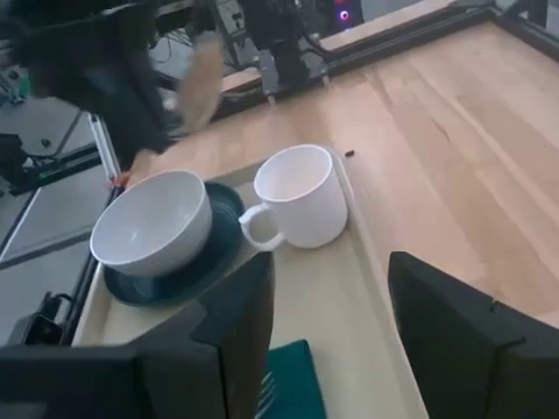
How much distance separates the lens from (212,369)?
0.183ft

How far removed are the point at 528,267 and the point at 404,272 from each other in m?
0.309

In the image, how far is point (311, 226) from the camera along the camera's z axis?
1.304ft

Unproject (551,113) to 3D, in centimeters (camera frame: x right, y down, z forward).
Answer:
(33.9, -12.0, 44.6)

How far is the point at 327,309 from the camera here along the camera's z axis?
368mm

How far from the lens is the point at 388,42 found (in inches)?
27.55

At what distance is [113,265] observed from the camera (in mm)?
415

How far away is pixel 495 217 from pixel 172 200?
15.17 inches

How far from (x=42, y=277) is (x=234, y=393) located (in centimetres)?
255.9

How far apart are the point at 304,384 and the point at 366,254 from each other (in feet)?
0.465

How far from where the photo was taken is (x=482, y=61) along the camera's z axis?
1.898ft

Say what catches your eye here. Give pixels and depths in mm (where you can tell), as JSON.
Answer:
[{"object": "white mug", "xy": [301, 194]}, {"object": "dark plate", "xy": [217, 251], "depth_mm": 459}]

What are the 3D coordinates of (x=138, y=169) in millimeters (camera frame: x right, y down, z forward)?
(-269, -77, 729)

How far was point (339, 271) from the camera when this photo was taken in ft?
1.295

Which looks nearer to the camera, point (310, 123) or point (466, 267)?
point (466, 267)

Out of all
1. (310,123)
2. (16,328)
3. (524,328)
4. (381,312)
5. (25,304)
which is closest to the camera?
(524,328)

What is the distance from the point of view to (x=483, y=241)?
36.2 cm

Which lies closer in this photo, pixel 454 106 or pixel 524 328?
pixel 524 328
